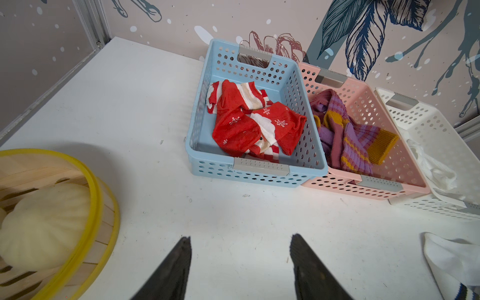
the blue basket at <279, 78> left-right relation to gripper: right
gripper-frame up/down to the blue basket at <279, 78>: 4 cm up
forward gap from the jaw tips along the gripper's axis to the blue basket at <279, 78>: 41 cm
